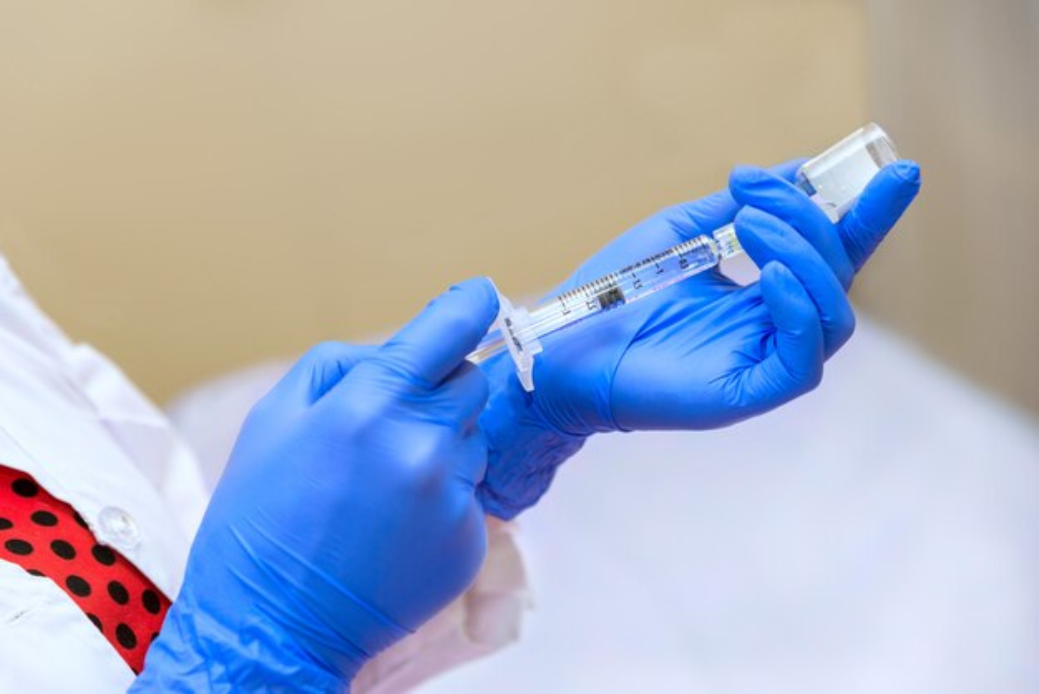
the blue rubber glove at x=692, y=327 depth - 558 millimetres
